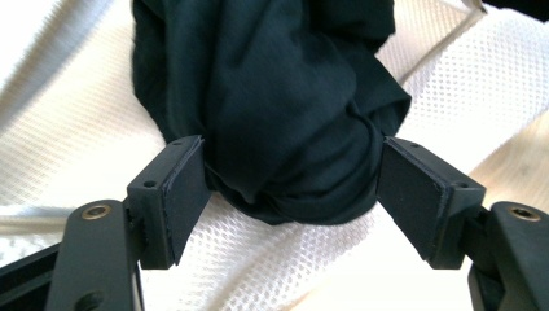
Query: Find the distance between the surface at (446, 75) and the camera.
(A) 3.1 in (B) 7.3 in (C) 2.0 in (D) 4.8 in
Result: (B)
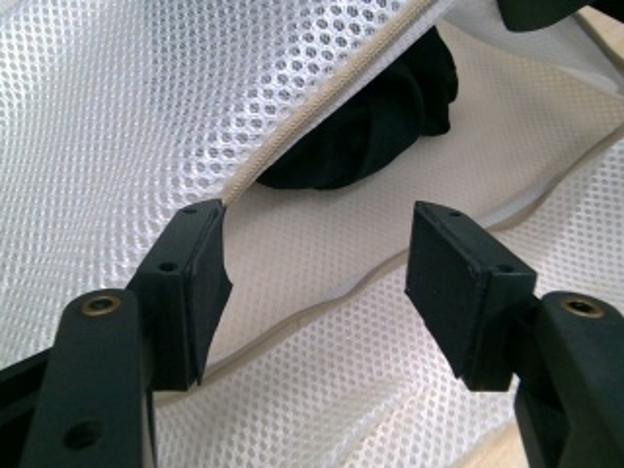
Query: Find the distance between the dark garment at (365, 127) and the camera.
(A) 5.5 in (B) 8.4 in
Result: (B)
